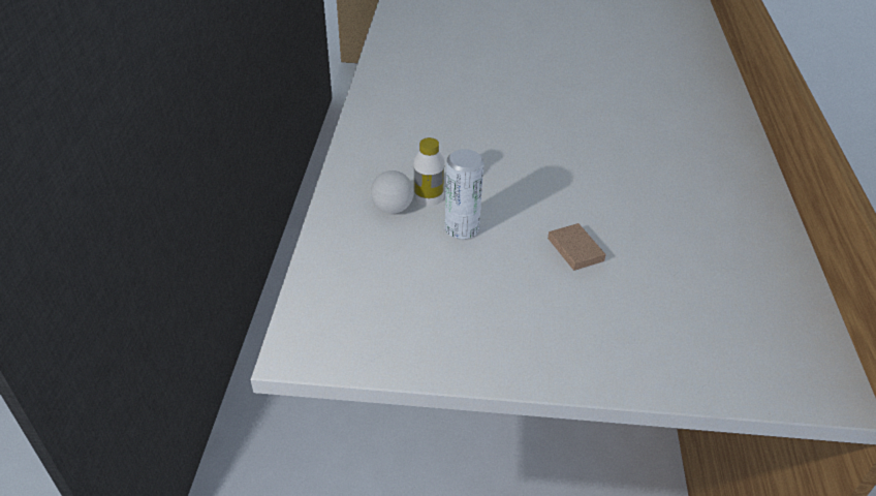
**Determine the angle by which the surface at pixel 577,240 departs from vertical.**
90°

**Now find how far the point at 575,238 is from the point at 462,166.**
21 cm

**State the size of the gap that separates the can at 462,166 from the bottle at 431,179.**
4 cm

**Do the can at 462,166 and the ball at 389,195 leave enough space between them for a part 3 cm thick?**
yes

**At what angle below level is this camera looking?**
42°

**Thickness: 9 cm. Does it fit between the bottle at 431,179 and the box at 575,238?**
yes

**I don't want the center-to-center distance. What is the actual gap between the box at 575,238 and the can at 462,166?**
11 cm

